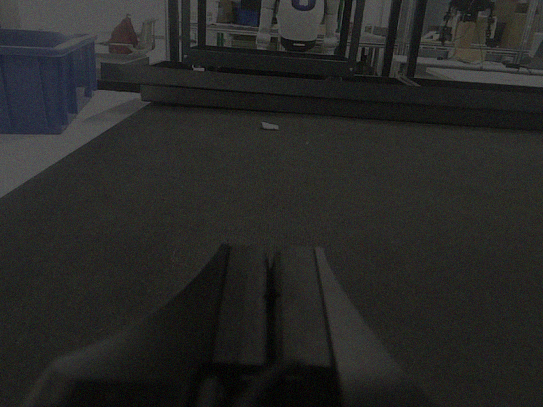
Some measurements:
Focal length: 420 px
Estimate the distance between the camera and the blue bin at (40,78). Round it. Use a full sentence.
The range from the camera to the blue bin at (40,78) is 80 centimetres.

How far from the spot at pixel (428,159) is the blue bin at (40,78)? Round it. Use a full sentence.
The actual distance between the blue bin at (40,78) and the spot at pixel (428,159) is close to 72 centimetres.

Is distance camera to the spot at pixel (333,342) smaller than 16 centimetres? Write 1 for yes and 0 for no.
1

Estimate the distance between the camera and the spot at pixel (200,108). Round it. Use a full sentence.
The z-distance from the camera to the spot at pixel (200,108) is 97 centimetres.

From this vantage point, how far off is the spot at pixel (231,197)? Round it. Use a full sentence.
The camera sees the spot at pixel (231,197) at a depth of 51 centimetres.

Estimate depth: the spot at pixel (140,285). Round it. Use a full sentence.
From where the picture was taken, the spot at pixel (140,285) is about 34 centimetres away.

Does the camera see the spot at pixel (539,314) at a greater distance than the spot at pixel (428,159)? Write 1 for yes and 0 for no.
0

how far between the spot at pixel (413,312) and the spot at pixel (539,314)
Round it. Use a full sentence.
distance from the spot at pixel (413,312) to the spot at pixel (539,314) is roughly 11 centimetres

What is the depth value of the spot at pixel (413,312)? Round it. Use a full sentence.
The distance from the camera to the spot at pixel (413,312) is 33 centimetres.

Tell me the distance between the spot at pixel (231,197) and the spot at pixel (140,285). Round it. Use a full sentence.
The 3D distance between the spot at pixel (231,197) and the spot at pixel (140,285) comes to 20 centimetres.

